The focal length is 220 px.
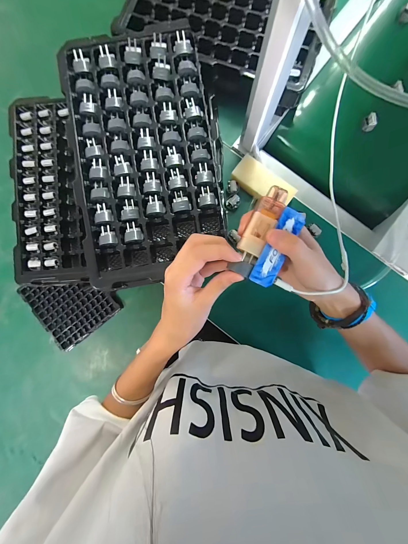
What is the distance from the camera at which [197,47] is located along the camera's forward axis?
0.401 metres

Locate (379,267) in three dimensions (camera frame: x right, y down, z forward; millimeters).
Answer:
(343, -9, 439)

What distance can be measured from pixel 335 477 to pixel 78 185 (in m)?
0.419

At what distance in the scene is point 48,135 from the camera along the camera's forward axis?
1.432 ft

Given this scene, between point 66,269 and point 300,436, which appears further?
point 66,269

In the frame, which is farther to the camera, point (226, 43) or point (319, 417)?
point (226, 43)

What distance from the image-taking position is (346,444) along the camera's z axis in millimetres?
230

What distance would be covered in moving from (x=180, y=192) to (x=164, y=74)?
0.174 meters

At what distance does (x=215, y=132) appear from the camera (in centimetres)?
41.9

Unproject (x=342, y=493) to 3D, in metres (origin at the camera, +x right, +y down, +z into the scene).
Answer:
(0.106, 0.171, 0.172)

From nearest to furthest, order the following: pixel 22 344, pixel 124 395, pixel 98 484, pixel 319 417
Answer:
pixel 98 484, pixel 319 417, pixel 124 395, pixel 22 344

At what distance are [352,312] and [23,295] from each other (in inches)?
56.11

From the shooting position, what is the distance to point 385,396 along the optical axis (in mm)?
275

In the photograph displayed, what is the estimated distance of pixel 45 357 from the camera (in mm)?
1182

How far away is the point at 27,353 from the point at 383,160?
1597 mm

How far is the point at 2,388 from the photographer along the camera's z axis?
1186 mm

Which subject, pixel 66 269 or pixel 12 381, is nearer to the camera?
pixel 66 269

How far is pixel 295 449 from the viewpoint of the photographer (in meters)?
0.202

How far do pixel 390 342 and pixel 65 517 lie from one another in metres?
0.394

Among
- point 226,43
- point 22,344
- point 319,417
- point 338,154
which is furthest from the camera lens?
point 22,344

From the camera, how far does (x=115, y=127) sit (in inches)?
12.58

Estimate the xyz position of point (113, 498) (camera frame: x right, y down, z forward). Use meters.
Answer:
(-0.070, 0.176, 0.174)

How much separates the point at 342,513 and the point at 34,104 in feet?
2.309
